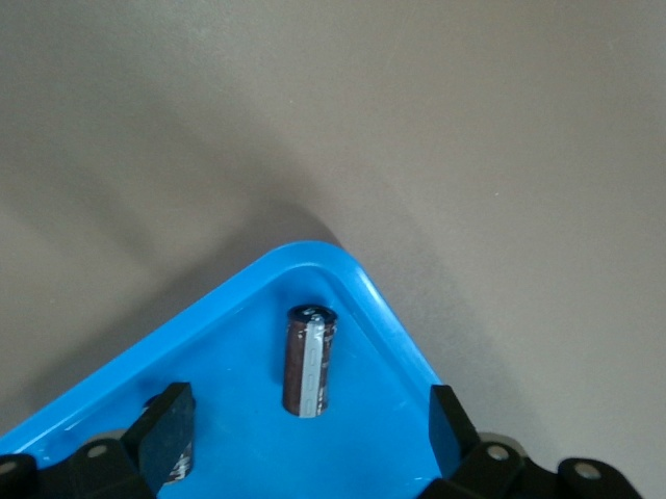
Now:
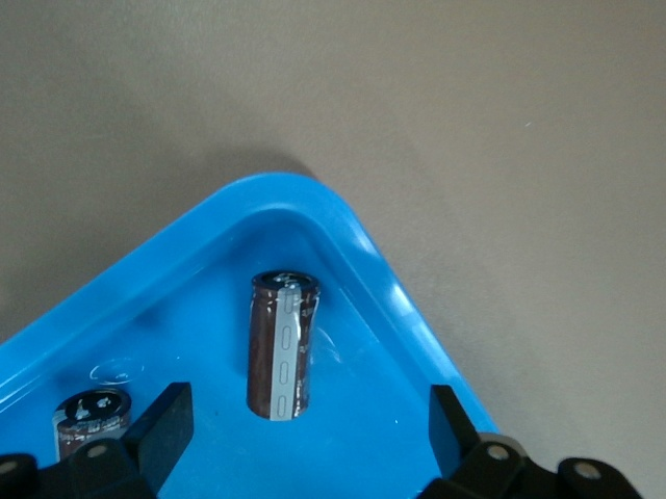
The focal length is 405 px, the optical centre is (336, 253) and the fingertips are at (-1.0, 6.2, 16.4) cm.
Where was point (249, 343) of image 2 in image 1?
[285, 359]
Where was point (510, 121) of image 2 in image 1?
[482, 191]
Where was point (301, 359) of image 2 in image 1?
[323, 372]
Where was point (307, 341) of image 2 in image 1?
[328, 359]
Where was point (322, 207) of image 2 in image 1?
[340, 265]
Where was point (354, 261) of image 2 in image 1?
[362, 301]
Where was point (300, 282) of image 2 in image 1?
[323, 315]
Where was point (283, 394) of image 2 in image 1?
[309, 398]
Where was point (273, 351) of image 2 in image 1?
[302, 367]
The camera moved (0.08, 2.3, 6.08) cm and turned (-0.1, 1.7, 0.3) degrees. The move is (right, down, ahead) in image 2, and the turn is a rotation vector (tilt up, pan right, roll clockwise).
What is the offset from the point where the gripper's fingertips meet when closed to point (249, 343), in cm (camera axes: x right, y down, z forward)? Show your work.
In image 1: (285, 359)
Lens distortion: small
With the camera's turn undone = (285, 359) rotated by (0.1, -1.7, -0.3) degrees = (273, 359)
Parallax in x = 273 - 249 = 24 px
Pixels from centre = 273 - 336 = -63 px
Depth = (focal length · move right - pixels from centre · move ahead) / parallax = (405 · 0.08 - (-63) · 6.08) / 24 = (32.4 - (-383.04)) / 24 = 415.44 / 24 = 17.3 cm
Right of the camera = (x - centre x) · depth / focal length = (249 - 336) · 17.3 / 405 = -3.7 cm
Down from the camera = (y - centre y) · depth / focal length = (343 - 253) · 17.3 / 405 = 3.8 cm
From the fingertips = (right, down, depth) - fingertips = (-3.7, 3.8, 17.3) - (-1.0, 6.2, 16.4) = (-2.7, -2.4, 0.9) cm
Between the fingers? no
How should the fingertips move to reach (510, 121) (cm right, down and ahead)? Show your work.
In image 1: (482, 191)
Lens distortion: small
With the camera's turn undone = (482, 191) rotated by (0.1, -1.7, -0.3) degrees = (468, 190)
Parallax in y = 190 - 121 = 69 px
Pixels from centre = 190 - 253 = -63 px
Depth = (focal length · move down - pixels from centre · move ahead) / parallax = (405 · 2.3 - (-63) · 6.08) / 69 = (931.5 - (-383.04)) / 69 = 1314.54 / 69 = 19.1 cm
Right of the camera = (x - centre x) · depth / focal length = (510 - 336) · 19.1 / 405 = 8.2 cm
Down from the camera = (y - centre y) · depth / focal length = (121 - 253) · 19.1 / 405 = -6.2 cm
From the fingertips = (right, down, depth) - fingertips = (8.2, -6.2, 19.1) - (-1.0, 6.2, 16.4) = (9.2, -12.4, 2.7) cm
Between the fingers? no
